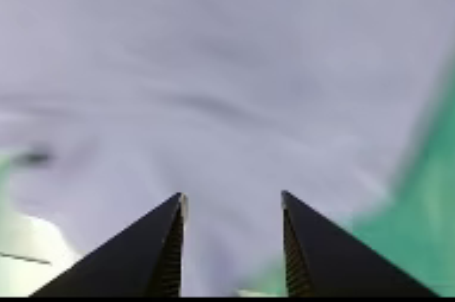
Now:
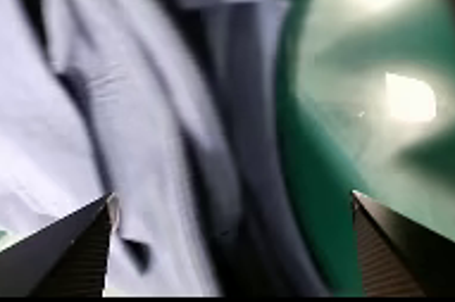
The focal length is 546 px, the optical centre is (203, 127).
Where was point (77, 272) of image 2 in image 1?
on the gripper
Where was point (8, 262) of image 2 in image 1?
on the gripper
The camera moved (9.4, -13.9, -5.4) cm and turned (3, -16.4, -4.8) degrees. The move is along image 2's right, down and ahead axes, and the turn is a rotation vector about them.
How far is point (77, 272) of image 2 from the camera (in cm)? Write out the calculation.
Same point in image 1: it moves with the camera, so can't triangulate
Depth ≈ 13.7 cm
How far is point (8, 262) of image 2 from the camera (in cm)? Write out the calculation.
Same point in image 1: it moves with the camera, so can't triangulate
Depth ≈ 11.9 cm
